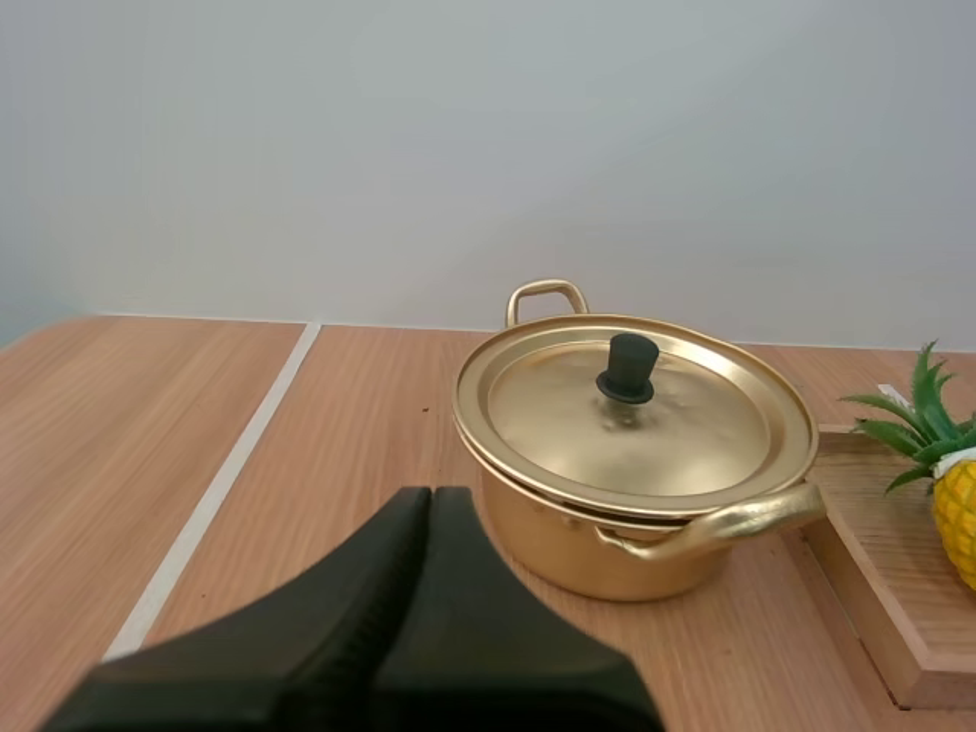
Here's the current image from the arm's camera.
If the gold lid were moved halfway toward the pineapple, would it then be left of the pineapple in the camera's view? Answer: yes
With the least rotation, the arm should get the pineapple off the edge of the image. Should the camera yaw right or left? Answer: left
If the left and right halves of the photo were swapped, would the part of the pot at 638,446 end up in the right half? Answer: no
